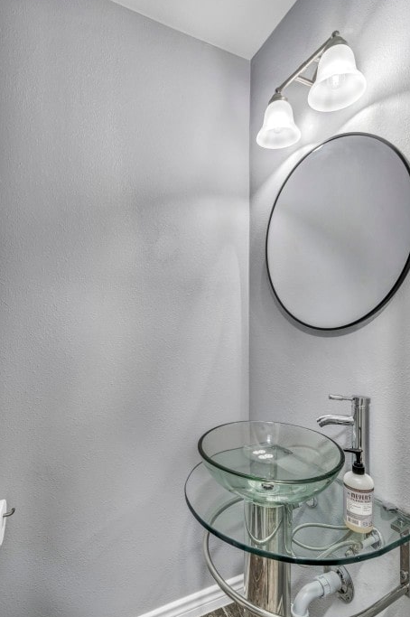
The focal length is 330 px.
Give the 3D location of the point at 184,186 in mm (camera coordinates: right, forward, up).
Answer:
(-80, 1344, 486)

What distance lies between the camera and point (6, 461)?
1.05 metres

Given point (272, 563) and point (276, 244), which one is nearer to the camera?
point (272, 563)

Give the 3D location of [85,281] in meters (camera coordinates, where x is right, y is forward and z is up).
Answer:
(-0.42, 1.17, 0.09)

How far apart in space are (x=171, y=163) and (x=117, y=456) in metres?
1.13

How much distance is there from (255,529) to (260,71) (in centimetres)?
169

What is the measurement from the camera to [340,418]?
2.93 ft

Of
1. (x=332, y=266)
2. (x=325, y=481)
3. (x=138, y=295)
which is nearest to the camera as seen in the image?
(x=325, y=481)

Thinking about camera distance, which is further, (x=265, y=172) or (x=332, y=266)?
(x=265, y=172)

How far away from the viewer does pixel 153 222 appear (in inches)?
50.5

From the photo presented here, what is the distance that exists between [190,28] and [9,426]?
5.28ft

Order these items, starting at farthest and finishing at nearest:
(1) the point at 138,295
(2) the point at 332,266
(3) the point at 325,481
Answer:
(1) the point at 138,295 → (2) the point at 332,266 → (3) the point at 325,481

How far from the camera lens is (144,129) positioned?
1.28 m

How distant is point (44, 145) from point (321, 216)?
3.09ft

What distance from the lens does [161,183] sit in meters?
1.30

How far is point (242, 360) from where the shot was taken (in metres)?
1.45

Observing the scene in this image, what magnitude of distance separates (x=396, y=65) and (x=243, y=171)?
693 mm

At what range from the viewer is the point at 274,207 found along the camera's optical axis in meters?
1.29

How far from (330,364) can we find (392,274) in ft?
1.14

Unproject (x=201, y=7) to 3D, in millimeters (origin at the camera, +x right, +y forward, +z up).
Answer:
(-10, 1273, 1121)

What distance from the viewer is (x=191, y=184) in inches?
53.4

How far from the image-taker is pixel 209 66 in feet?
4.60

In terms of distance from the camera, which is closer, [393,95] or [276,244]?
[393,95]
